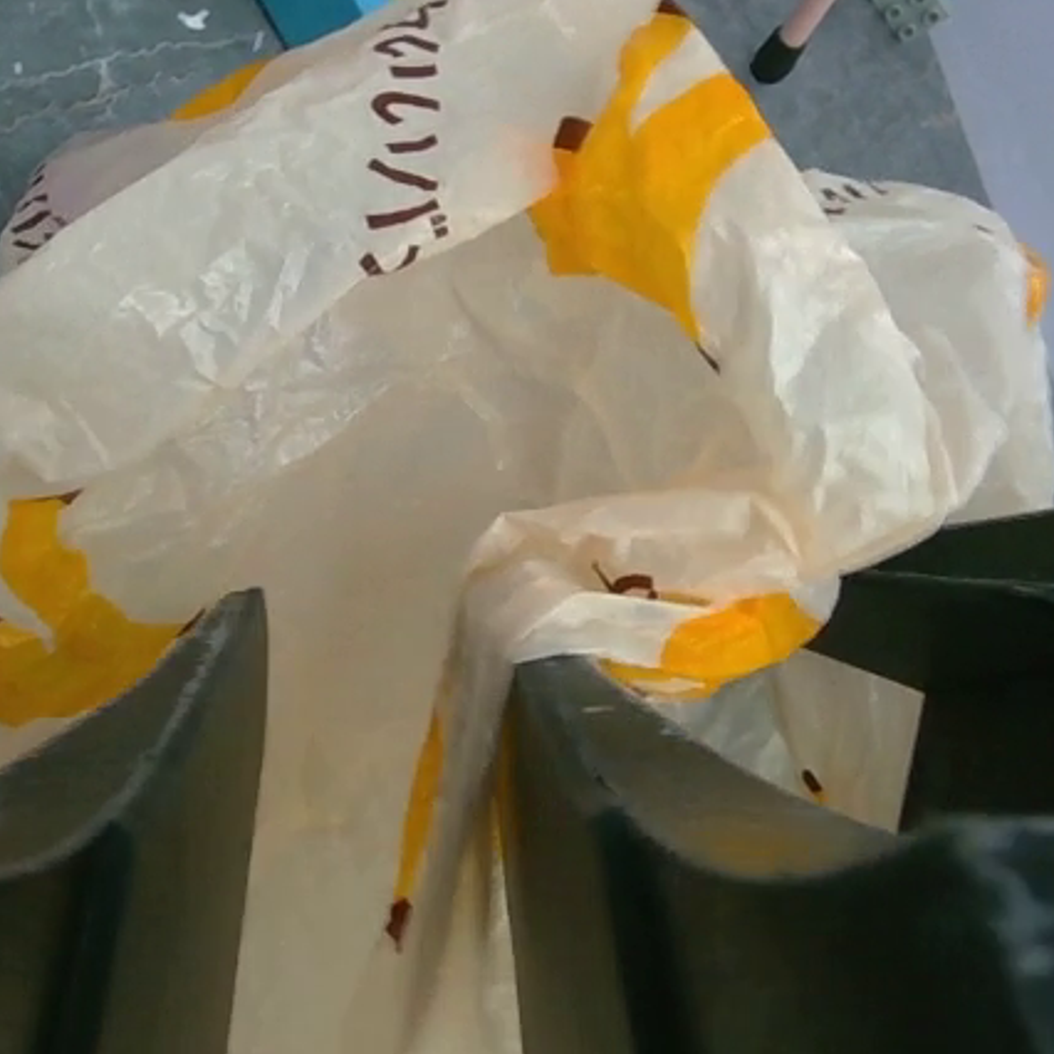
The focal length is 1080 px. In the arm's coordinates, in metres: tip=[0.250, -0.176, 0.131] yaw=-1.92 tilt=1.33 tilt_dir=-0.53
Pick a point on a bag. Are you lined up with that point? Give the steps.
Bag: at (441, 357)
Going straight down, the gripper lands at: (312, 640)
Gap right in the image ≈ 0.010 m
Gap up in the image ≈ 0.042 m
Image right, in the arm's axes = (cos(yaw), sin(yaw)) = (cos(-1.92), sin(-1.92)) = (-0.342, -0.940)
Image up, in the arm's axes = (-sin(yaw), cos(yaw)) = (0.940, -0.342)
Move = gap right * image right + gap up * image up = 0.010 * (-0.342, -0.940) + 0.042 * (0.940, -0.342) = (0.036, -0.024) m
Goal = tip + move = (0.250, -0.176) + (0.036, -0.024) = (0.286, -0.200) m
Distance to move = sqrt(0.036^2 + (-0.024)^2) = 0.043 m
Lined up (within 0.02 m)? 0.043 >= 0.02, so no
